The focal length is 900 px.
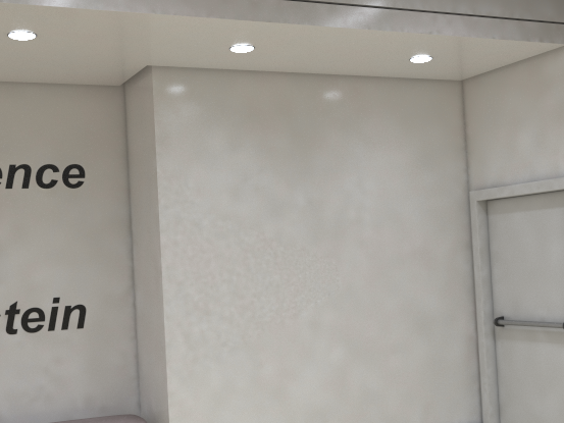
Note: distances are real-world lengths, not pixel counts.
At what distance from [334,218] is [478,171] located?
1.60 meters

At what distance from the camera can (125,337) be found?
27.0 ft

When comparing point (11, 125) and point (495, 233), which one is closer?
point (11, 125)

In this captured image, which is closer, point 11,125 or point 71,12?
point 71,12

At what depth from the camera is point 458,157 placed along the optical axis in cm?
893

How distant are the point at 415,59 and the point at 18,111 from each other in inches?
137

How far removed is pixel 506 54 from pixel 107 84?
354 centimetres

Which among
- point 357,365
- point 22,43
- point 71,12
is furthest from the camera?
point 357,365

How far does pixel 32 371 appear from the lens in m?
7.85

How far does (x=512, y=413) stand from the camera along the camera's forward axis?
850 cm

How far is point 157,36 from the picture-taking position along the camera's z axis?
663 cm

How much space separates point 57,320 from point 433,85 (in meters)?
4.20

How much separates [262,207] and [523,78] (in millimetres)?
2633

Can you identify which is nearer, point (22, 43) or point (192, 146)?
point (22, 43)

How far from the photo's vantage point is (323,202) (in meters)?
8.25

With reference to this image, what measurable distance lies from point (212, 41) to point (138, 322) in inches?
109

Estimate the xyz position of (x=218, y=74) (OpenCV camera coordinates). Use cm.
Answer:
(-55, -119, 789)

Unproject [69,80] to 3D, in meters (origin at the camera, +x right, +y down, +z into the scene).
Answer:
(-1.86, -1.15, 7.96)

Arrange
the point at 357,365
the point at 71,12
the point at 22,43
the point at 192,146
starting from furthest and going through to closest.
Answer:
the point at 357,365
the point at 192,146
the point at 22,43
the point at 71,12

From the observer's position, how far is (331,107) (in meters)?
8.35

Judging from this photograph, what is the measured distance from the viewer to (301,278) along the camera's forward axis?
8.09 m

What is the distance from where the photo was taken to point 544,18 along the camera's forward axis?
7513 mm

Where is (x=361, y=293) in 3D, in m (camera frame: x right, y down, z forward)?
(0.74, 0.76, 8.35)
